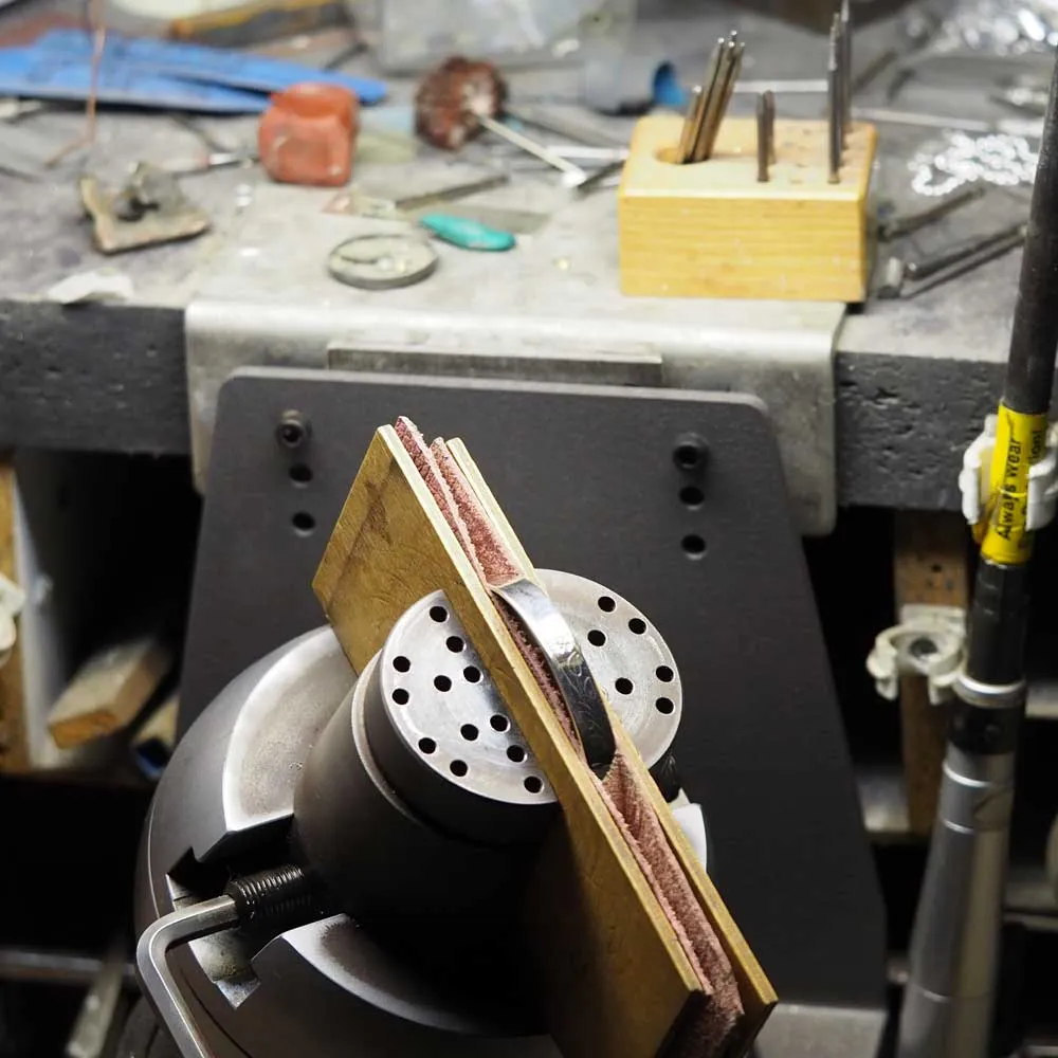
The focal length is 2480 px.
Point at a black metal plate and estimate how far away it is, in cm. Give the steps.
Position in the image: (625, 544)
Edges: (250, 369), (879, 898)
Span in the image = sqrt((879 - 250)^2 + (898 - 369)^2) = 822 px
Real span: about 32.4 cm
Distance from the camera = focal length * real span / span in the image = 2480 * 32.4 / 822 = 97.8 cm
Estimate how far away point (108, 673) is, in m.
1.096
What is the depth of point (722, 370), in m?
0.964
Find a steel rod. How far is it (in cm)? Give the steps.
Position in the image: (833, 106)
Edges: (833, 182), (835, 15)
Span in the image = sqrt((835 - 833)^2 + (182 - 15)^2) = 167 px
Real span: about 6.6 cm
Distance from the camera = focal length * real span / span in the image = 2480 * 6.6 / 167 = 98.0 cm
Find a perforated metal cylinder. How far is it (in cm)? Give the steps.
Position in the image: (460, 754)
Edges: (311, 859), (648, 621)
Span in the image = sqrt((648 - 311)^2 + (859 - 621)^2) = 413 px
Real span: about 12.7 cm
Distance from the camera = focal length * real span / span in the image = 2480 * 12.7 / 413 = 76.3 cm
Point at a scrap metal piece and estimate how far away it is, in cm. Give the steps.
Position in the image: (141, 211)
Edges: (85, 208), (207, 215)
Span in the image = sqrt((207 - 85)^2 + (215 - 208)^2) = 122 px
Real span: about 5.3 cm
Distance from the camera = focal length * real span / span in the image = 2480 * 5.3 / 122 = 107.7 cm
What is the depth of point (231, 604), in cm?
100.6
